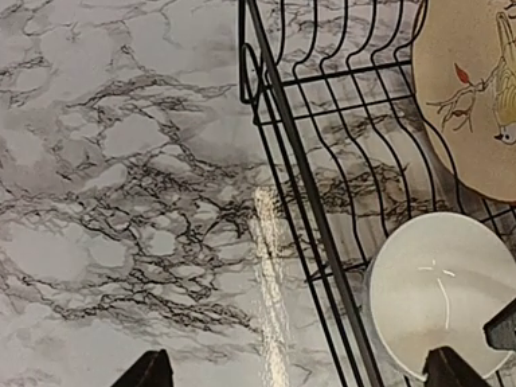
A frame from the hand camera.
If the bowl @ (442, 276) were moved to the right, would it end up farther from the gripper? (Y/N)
Y
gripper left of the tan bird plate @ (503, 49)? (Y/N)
Y
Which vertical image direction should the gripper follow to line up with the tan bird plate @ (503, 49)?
up
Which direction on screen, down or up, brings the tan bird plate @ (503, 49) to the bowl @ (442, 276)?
down
